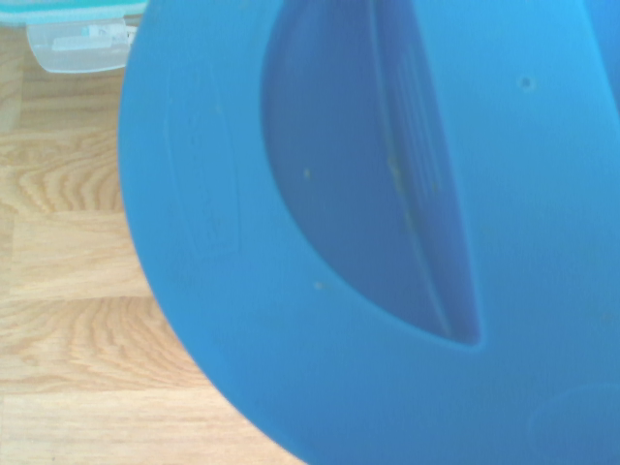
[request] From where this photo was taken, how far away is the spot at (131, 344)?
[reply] 33 cm, roughly.
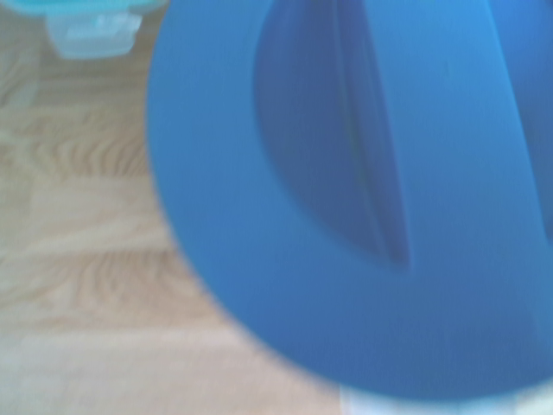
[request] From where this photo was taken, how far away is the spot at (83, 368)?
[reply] 34 cm, roughly.
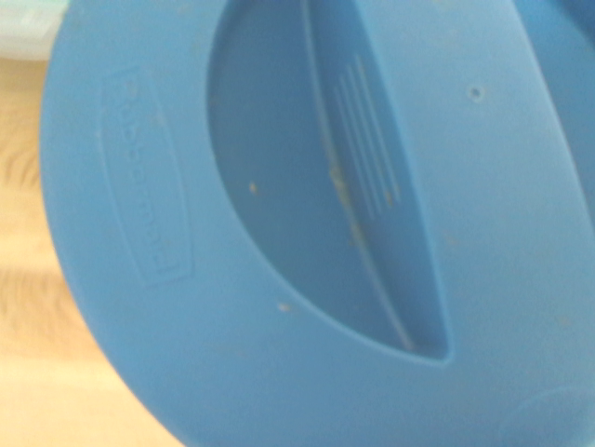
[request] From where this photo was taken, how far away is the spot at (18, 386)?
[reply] 33 cm, roughly.
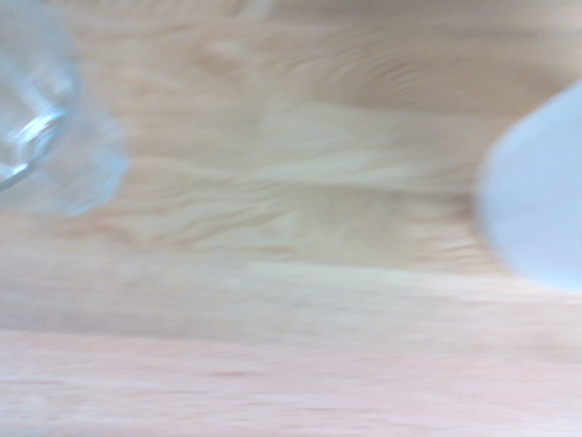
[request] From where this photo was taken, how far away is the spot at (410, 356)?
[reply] 37 cm, roughly.
